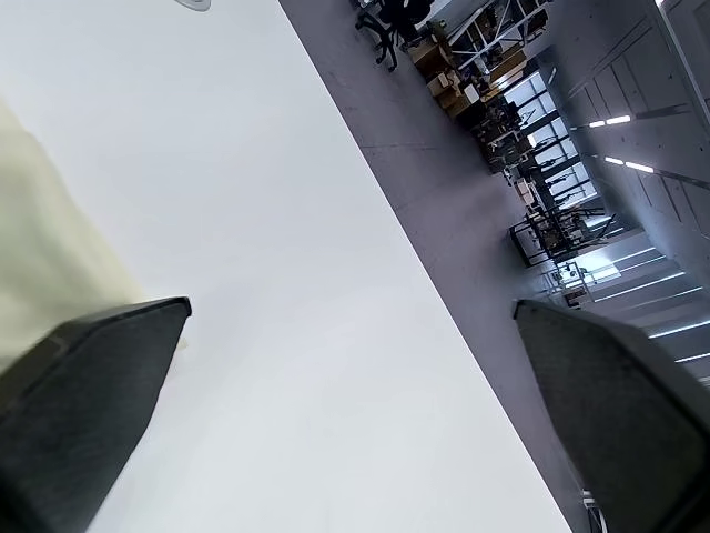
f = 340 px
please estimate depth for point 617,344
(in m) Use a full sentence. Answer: Point 617,344 has a depth from the camera of 0.060 metres.
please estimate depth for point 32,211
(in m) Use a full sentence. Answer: Point 32,211 has a depth from the camera of 0.111 metres.
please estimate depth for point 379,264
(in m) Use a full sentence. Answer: Point 379,264 has a depth from the camera of 0.297 metres.
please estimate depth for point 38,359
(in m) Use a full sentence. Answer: Point 38,359 has a depth from the camera of 0.053 metres.
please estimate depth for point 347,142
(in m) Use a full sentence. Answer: Point 347,142 has a depth from the camera of 0.340 metres.
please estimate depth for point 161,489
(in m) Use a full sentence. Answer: Point 161,489 has a depth from the camera of 0.111 metres.
